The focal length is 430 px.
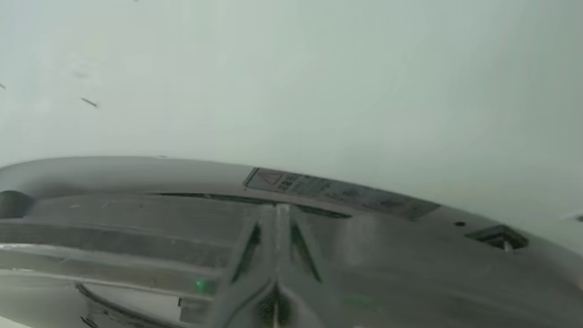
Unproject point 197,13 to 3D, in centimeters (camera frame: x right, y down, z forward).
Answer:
(-2.2, -3.4, 9.9)

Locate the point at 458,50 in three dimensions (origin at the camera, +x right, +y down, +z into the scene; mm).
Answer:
(37, -25, 100)

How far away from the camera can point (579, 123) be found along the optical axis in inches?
4.51

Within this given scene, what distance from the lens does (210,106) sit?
0.123m

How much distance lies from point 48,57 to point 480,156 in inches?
4.95

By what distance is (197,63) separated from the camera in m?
0.110

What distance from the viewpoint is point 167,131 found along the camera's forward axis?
135mm

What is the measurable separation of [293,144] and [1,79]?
0.299 feet

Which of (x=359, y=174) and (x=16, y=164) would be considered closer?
(x=359, y=174)

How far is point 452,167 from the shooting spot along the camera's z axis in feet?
0.439

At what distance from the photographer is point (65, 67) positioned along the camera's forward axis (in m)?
0.118

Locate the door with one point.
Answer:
(65, 268)

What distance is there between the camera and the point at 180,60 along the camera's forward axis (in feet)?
0.362

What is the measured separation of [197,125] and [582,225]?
0.456 ft

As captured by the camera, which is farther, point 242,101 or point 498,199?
point 498,199

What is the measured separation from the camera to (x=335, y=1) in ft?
0.304

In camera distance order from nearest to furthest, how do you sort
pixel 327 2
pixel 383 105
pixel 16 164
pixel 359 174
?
pixel 327 2, pixel 383 105, pixel 359 174, pixel 16 164
